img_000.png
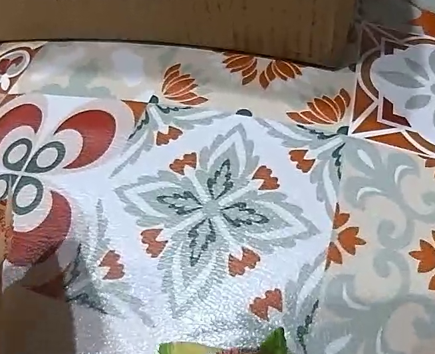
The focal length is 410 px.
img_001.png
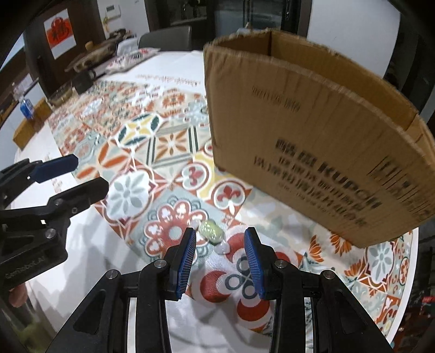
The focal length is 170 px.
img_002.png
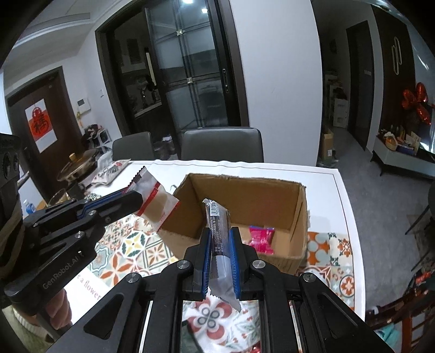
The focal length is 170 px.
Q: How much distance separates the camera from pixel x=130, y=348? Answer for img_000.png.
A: 12.7 centimeters.
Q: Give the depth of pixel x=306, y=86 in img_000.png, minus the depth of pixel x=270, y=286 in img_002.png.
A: 12.9 centimeters.
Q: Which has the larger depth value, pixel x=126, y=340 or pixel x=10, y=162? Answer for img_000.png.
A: Pixel x=10, y=162.
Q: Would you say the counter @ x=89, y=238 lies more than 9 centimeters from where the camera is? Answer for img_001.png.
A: Yes.
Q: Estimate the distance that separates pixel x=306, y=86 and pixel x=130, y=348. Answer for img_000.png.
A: 13.9 centimeters.
